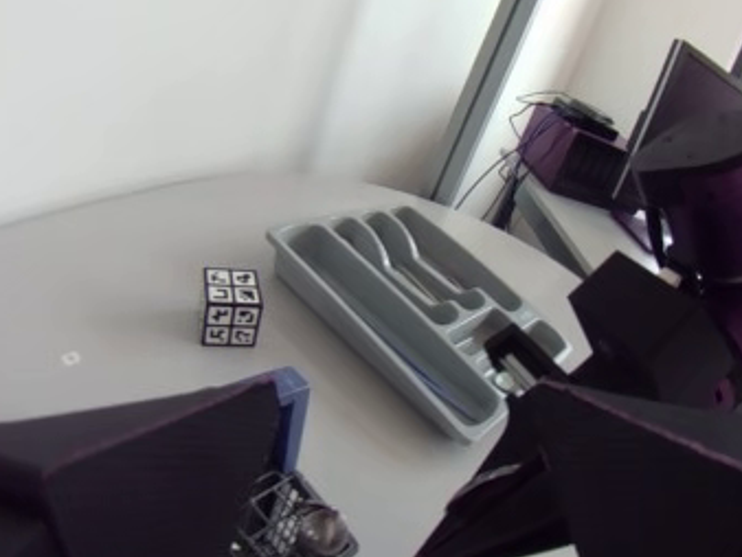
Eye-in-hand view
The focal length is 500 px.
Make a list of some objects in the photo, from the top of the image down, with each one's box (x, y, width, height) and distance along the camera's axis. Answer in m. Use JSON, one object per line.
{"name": "gray cutlery tray", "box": [268, 206, 303, 237], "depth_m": 0.666}
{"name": "black and white cube", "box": [200, 268, 63, 78], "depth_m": 0.483}

